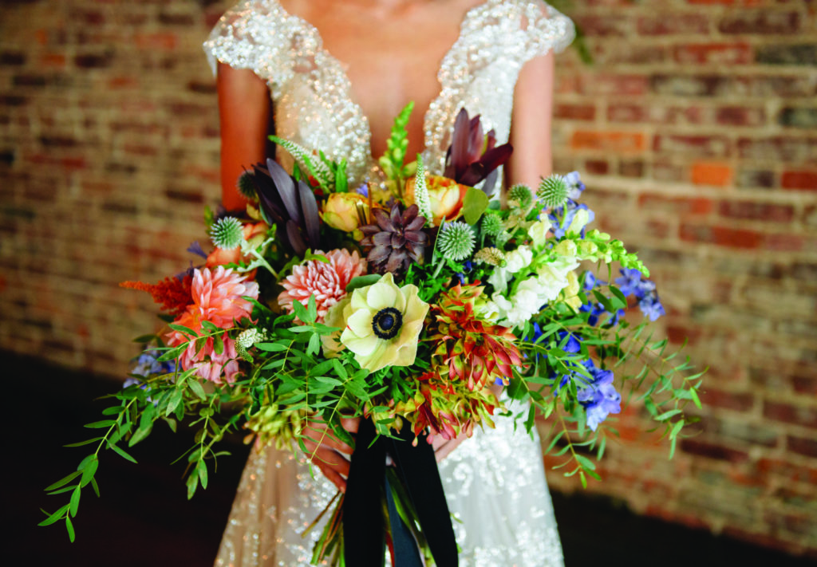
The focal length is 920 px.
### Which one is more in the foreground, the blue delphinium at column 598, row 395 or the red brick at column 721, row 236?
blue delphinium

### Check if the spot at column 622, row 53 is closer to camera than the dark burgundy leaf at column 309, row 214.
No.

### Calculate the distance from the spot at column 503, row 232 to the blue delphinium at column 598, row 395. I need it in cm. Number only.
26

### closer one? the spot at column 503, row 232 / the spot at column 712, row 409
spot at column 503, row 232

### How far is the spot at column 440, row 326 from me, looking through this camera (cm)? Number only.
114

